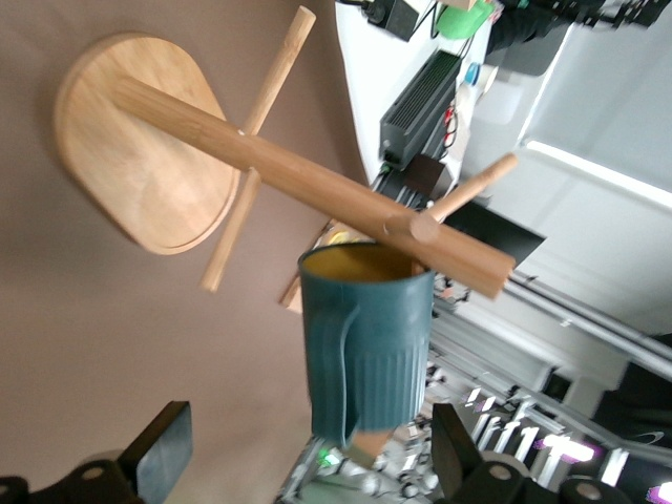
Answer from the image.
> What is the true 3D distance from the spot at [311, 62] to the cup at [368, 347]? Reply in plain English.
The distance of the spot at [311, 62] from the cup at [368, 347] is about 39.6 centimeters.
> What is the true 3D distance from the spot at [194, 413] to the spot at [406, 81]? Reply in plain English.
The distance of the spot at [194, 413] from the spot at [406, 81] is about 70.9 centimeters.
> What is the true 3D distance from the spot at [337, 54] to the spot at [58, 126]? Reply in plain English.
The distance of the spot at [337, 54] from the spot at [58, 126] is about 36.3 centimeters.
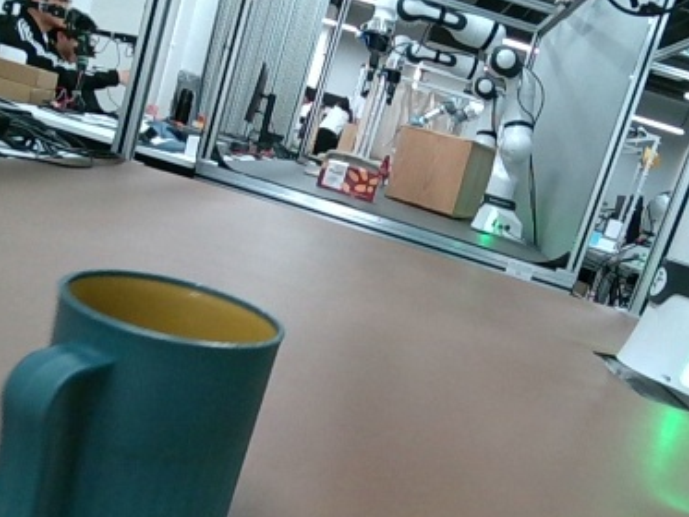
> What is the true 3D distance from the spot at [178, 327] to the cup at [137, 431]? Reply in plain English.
The distance of the spot at [178, 327] from the cup at [137, 431] is about 6.3 centimeters.
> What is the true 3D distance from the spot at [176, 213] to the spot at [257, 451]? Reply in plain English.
The distance of the spot at [176, 213] from the spot at [257, 451] is about 78.5 centimeters.
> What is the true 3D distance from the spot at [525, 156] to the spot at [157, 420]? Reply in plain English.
The distance of the spot at [525, 156] from the spot at [157, 420] is about 263.8 centimeters.
